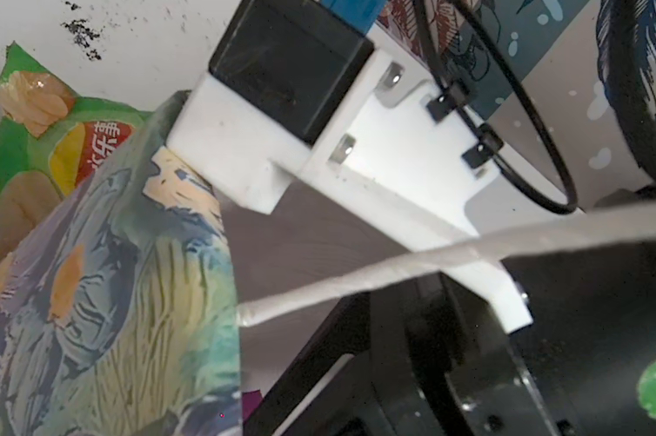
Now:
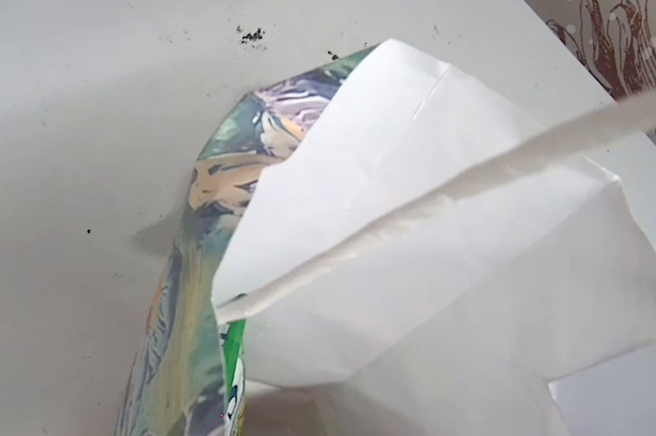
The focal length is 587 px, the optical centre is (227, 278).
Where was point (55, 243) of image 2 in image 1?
out of view
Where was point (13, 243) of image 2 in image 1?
out of view
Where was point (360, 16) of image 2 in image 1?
out of view
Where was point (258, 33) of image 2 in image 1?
out of view
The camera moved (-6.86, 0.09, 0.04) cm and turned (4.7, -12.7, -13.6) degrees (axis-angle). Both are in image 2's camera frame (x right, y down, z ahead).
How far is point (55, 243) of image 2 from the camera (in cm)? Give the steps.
Same point in image 1: out of view, so can't triangulate
Depth: about 41.9 cm
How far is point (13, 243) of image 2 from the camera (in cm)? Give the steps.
Same point in image 1: out of view, so can't triangulate
Depth: about 41.3 cm
